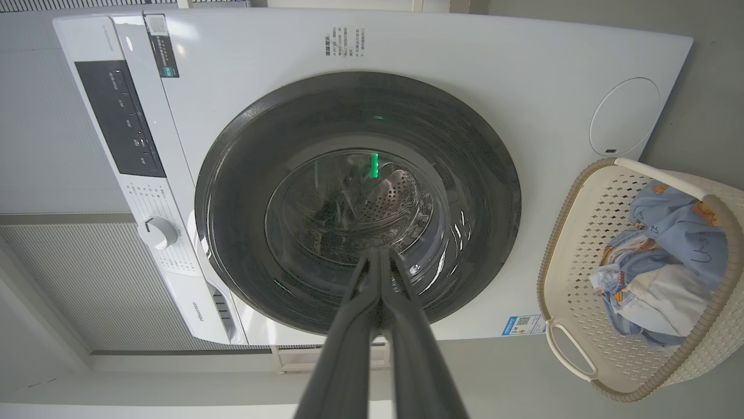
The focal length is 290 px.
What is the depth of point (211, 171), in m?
0.368
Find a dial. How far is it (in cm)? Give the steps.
Pixel: (158, 231)
Endpoints: (148, 217), (166, 248)
Size in pixels = √((166 − 148)² + (248 − 217)²) = 36 px
Real size ≈ 5.5 cm
Depth = focal length × real size ÷ size in pixels = 290 × 5.5 ÷ 36 = 44.3 cm
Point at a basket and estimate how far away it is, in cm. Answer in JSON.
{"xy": [587, 232], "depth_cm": 46.1}
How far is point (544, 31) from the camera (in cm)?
33.3
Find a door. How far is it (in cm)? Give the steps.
Pixel: (482, 175)
Endpoints: (196, 218), (518, 182)
Size in pixels = √((518 − 196)² + (218 − 182)²) = 324 px
Real size ≈ 45.6 cm
Depth = focal length × real size ÷ size in pixels = 290 × 45.6 ÷ 324 = 40.8 cm
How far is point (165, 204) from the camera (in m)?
0.436
